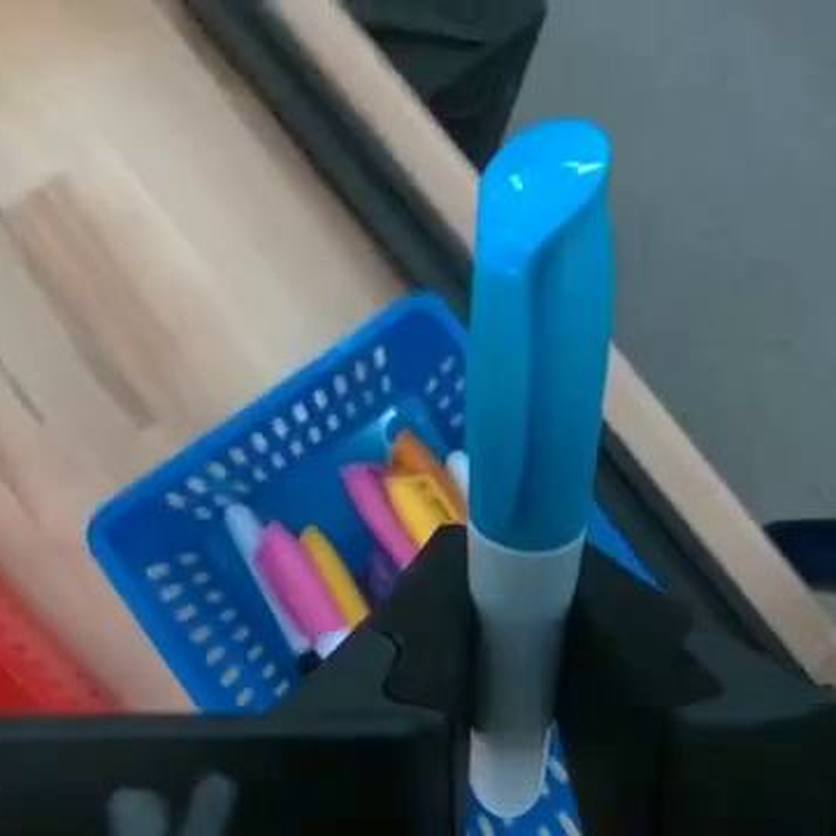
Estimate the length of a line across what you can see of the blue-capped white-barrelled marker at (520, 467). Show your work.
True size ≈ 1.1 cm
Edges: (472, 465), (593, 471)
Apparent size = √((593 − 472)² + (471 − 465)²) = 121 px
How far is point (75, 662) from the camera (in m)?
0.239
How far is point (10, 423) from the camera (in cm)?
24.8
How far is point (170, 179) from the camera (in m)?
0.264
